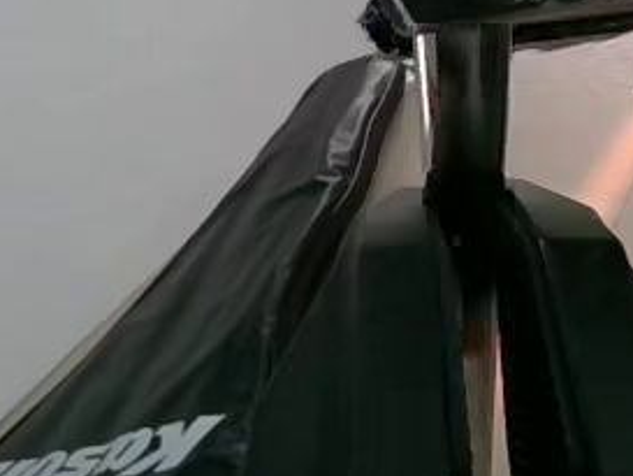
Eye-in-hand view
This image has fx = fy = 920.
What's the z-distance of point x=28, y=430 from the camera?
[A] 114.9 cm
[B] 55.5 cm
B
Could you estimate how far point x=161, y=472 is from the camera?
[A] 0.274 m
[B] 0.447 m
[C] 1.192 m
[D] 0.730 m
B
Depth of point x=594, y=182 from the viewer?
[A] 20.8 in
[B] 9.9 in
A
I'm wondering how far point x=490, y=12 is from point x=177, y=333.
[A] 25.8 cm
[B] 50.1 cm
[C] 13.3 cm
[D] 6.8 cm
B
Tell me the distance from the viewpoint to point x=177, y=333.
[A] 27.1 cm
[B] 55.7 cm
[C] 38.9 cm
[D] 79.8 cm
B
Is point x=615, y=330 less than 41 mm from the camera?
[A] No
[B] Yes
A
